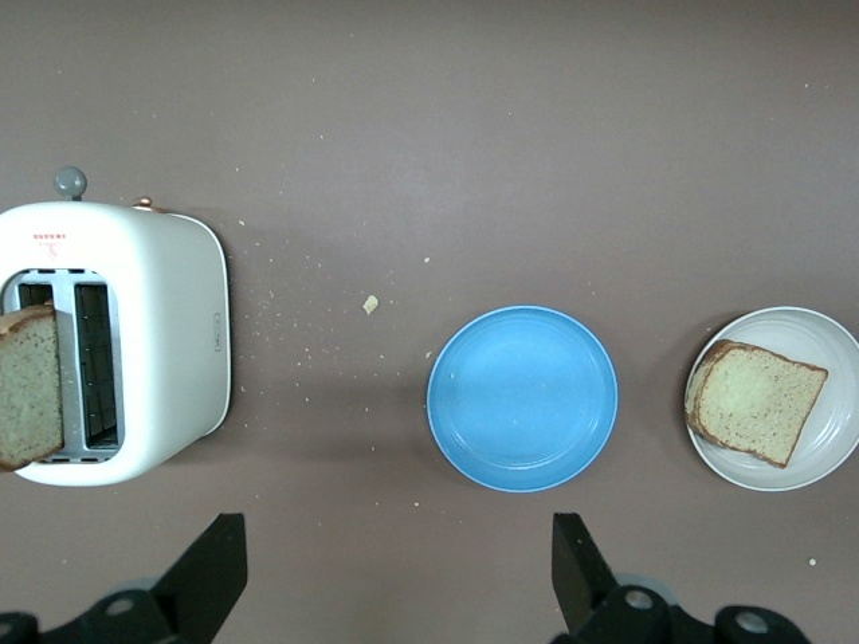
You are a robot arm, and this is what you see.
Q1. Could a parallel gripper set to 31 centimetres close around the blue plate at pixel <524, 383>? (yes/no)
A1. Yes.

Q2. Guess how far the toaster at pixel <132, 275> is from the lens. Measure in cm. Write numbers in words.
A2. Thirty-nine centimetres.

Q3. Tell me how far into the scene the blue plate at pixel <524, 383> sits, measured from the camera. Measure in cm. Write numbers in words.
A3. Fifty-five centimetres.

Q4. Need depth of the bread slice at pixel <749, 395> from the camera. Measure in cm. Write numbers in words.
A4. Fifty-three centimetres.

